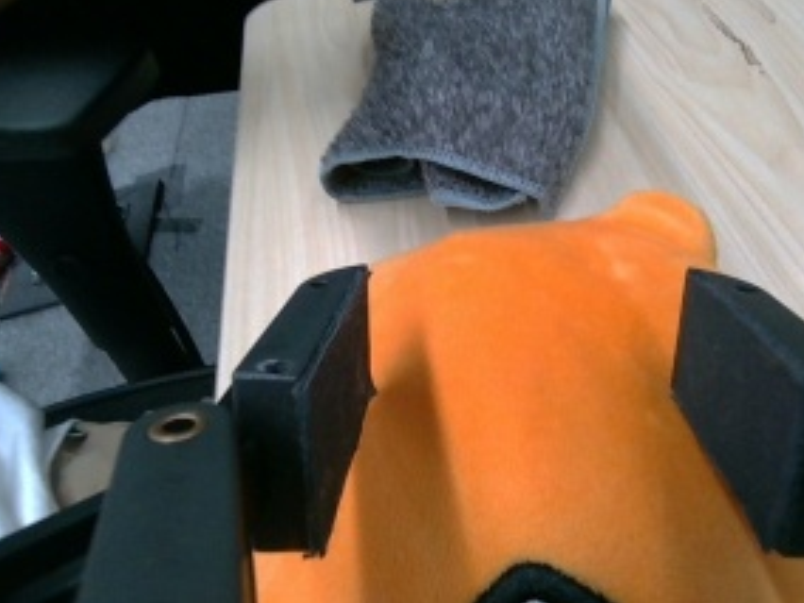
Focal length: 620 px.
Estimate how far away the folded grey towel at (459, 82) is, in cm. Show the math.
Actual size: about 10.3 cm
Edges: (371, 75), (599, 94)
Size in the image = sqrt((599 - 371)^2 + (94 - 75)^2) = 229 px
Depth = focal length * actual size / size in the image = 620 * 10.3 / 229 = 27.9 cm
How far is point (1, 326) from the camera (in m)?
1.228
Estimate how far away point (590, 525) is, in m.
0.072
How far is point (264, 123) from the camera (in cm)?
33.6
